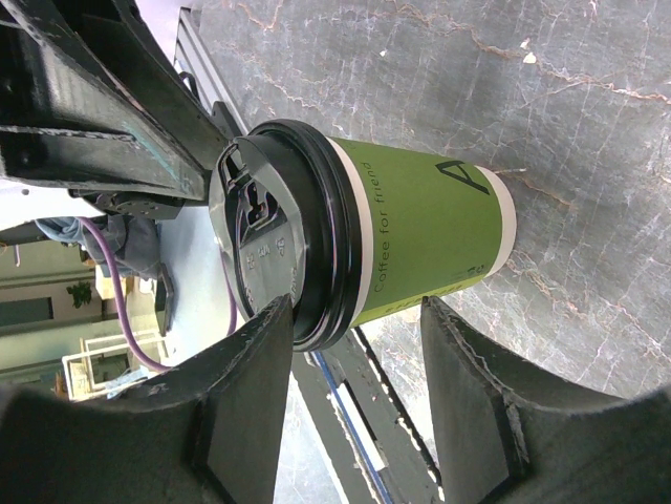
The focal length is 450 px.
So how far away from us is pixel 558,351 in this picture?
about 199 millimeters

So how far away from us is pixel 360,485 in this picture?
about 346 millimeters

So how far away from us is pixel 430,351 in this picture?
about 127 millimeters

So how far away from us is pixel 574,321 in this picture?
about 191 millimeters

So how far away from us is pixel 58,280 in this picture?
about 5544 millimeters

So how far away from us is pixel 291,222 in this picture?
about 146 millimeters

